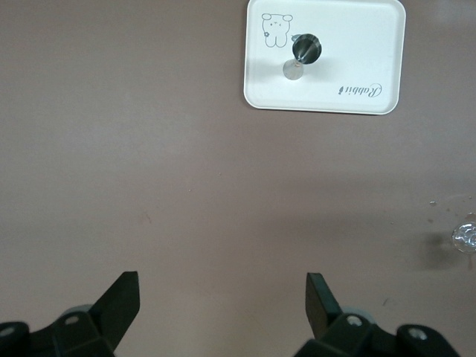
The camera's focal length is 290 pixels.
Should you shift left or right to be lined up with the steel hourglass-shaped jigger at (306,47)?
right

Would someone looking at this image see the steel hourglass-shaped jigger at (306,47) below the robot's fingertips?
no

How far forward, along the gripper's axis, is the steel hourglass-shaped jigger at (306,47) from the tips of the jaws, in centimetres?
30.9

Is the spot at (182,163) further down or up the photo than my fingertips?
up

